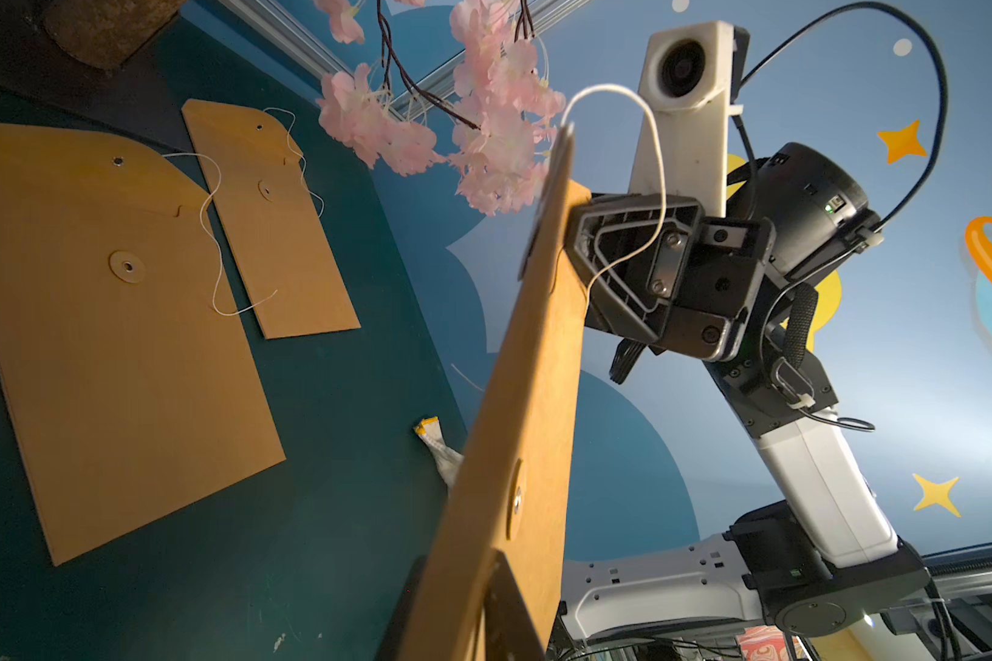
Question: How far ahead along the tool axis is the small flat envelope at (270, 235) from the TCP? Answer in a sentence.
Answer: Along where the gripper points, the separation between its tips and the small flat envelope at (270, 235) is 38.1 cm.

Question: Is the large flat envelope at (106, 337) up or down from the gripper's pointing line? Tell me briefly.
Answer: You'd move down.

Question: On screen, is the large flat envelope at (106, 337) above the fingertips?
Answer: Yes.

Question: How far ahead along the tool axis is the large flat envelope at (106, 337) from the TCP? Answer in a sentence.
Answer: Along where the gripper points, the separation between its tips and the large flat envelope at (106, 337) is 17.6 cm.

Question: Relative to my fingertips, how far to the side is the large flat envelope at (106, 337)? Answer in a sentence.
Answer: The side offset from the fingertips to the large flat envelope at (106, 337) works out to 23.4 cm to the left.

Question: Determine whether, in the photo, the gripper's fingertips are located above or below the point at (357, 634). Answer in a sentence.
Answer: In the photo, the gripper's fingertips are above the point at (357, 634).

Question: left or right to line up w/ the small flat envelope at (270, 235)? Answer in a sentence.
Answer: With respect to the fingers, the small flat envelope at (270, 235) is located on the left.

